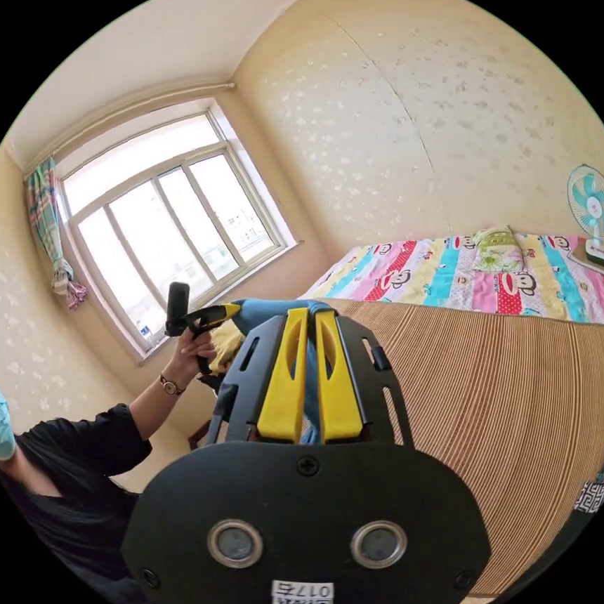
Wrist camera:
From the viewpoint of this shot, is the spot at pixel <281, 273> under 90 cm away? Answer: No
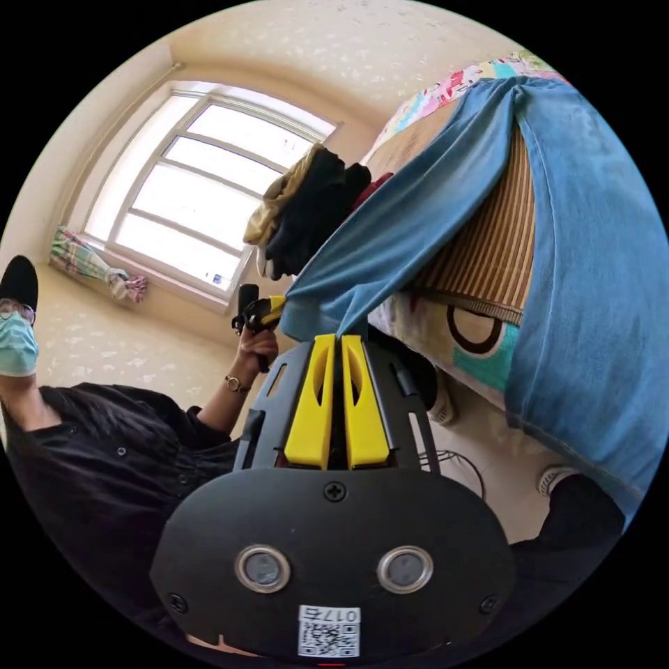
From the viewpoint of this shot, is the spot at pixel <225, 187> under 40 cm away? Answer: No
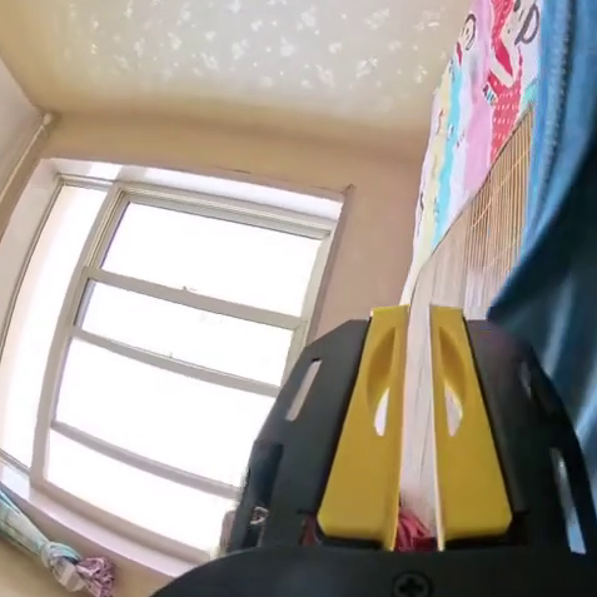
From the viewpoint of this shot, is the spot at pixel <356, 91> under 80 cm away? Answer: No
